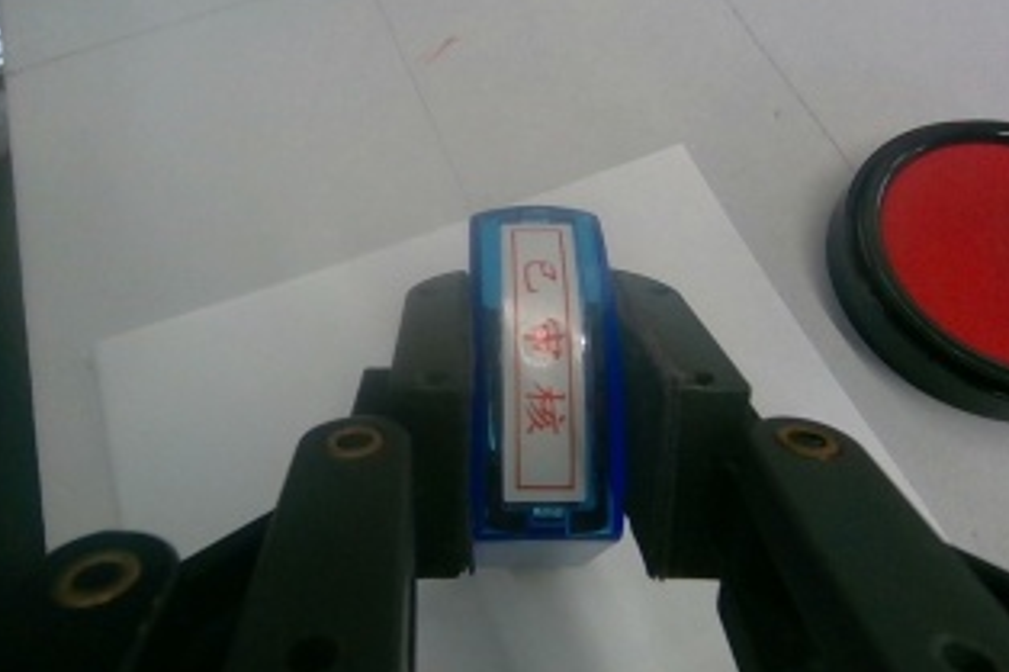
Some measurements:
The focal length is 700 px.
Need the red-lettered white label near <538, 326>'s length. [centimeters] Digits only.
3.4
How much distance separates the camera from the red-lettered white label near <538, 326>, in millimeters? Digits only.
85
